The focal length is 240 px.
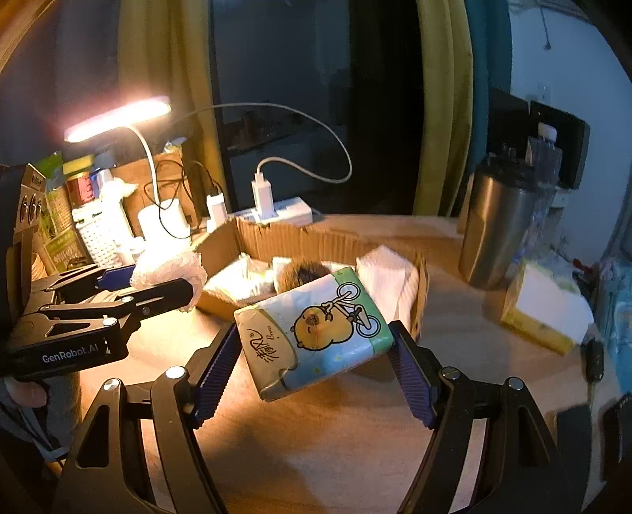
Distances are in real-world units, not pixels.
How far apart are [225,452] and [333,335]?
0.166 meters

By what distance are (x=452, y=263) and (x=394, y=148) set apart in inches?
26.03

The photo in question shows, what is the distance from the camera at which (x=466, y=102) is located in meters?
0.582

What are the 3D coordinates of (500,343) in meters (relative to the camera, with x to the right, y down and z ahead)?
(0.215, 0.097, 0.204)

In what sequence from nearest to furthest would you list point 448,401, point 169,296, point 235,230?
1. point 448,401
2. point 169,296
3. point 235,230

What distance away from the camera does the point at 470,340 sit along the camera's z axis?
21.8 centimetres

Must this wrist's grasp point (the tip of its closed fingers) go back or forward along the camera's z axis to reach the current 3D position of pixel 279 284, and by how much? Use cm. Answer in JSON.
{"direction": "forward", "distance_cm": 10.4}

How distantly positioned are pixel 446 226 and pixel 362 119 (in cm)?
56.2

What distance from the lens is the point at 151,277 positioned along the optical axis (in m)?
0.141

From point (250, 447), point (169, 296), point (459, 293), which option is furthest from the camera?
point (459, 293)

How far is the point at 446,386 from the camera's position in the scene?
0.065 m

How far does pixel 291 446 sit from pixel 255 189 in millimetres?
378

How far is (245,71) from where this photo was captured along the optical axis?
0.551 meters

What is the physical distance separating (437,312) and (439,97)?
70.6 cm

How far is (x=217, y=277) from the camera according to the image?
28.5cm

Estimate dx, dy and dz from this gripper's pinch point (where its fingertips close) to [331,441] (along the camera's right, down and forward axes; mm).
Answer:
(15, 114, 31)

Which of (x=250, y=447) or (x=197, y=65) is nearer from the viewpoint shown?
(x=250, y=447)

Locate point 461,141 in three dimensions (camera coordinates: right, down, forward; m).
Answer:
(0.526, -0.413, 0.669)

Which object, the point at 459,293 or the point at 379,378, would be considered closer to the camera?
the point at 379,378

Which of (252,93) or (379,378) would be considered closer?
(379,378)

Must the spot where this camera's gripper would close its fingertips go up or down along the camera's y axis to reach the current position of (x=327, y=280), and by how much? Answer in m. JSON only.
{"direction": "up", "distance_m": 0.026}

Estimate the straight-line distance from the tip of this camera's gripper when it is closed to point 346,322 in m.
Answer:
0.032

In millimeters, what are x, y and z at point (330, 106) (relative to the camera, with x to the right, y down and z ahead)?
(62, -513, 708)

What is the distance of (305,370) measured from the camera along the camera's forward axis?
3.57 inches

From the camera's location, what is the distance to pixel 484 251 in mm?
246

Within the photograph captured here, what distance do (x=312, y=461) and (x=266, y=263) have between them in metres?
0.260

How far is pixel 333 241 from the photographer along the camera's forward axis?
0.281 m
